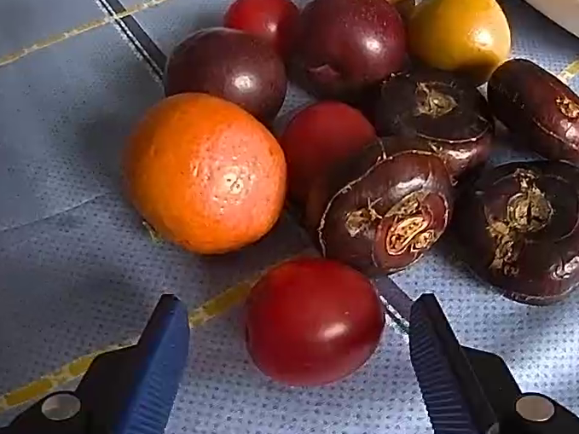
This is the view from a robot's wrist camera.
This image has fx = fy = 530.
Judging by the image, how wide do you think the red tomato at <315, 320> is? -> Probably around 32 mm.
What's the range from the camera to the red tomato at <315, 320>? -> 110 mm or so.
